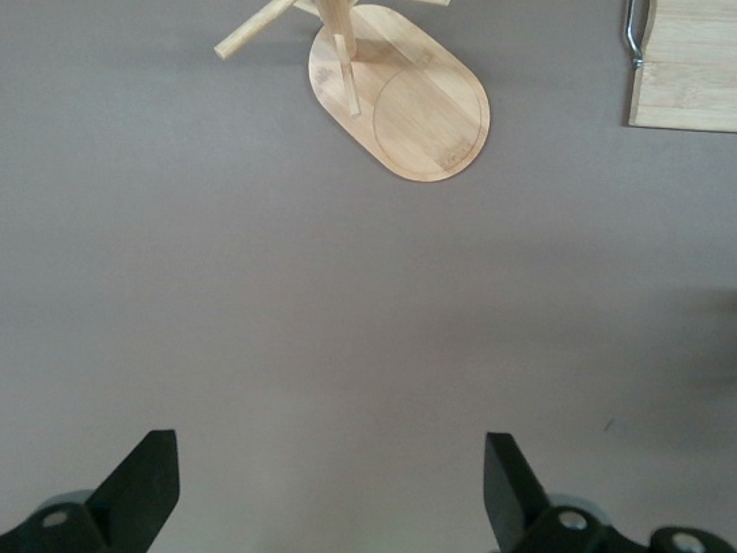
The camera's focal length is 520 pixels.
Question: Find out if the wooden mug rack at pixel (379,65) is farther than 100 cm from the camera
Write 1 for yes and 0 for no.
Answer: 0

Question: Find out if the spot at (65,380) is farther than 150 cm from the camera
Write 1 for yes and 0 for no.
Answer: 0

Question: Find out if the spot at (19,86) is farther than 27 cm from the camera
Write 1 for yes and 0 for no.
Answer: 1

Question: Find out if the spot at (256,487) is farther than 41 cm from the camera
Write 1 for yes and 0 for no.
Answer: 1

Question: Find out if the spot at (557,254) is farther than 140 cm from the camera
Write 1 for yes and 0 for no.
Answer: 0

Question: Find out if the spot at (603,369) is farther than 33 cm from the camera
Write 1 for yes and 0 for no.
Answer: 1

